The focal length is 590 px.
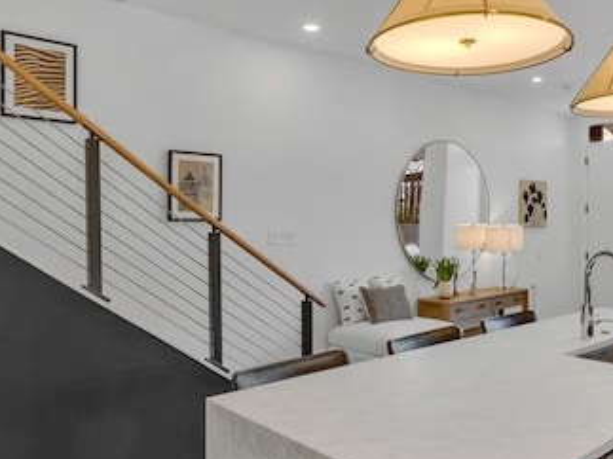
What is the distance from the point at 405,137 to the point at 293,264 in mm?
1658

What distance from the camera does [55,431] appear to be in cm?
271

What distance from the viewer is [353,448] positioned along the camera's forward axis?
1302 millimetres

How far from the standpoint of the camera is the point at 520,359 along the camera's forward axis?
2.04 meters

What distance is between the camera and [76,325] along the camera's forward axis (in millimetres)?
2731

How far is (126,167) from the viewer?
12.6 ft

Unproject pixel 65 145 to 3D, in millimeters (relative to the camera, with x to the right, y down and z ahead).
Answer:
(-1355, -489, 3607)

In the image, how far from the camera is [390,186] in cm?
515

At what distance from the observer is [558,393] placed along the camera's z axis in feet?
5.35

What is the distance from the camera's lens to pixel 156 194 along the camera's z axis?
3.90m

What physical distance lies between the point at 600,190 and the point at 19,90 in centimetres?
608

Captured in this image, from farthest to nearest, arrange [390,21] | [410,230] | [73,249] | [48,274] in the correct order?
[410,230] > [73,249] > [48,274] > [390,21]

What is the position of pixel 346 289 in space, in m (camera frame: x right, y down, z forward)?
(0.34, 0.47, 4.69)

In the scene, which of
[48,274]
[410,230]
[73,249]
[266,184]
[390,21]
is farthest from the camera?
[410,230]

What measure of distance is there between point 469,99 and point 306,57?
2.04m

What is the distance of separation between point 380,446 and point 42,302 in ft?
6.05

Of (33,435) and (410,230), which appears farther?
(410,230)

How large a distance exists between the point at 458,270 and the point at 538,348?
3.37 meters

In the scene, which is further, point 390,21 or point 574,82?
point 574,82

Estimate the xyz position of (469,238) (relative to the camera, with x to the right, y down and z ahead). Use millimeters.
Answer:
(1484, 76, 5130)

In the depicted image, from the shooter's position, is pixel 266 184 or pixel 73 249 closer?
pixel 73 249

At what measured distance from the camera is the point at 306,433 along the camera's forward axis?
4.63ft

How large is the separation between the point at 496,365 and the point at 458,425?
24.8 inches
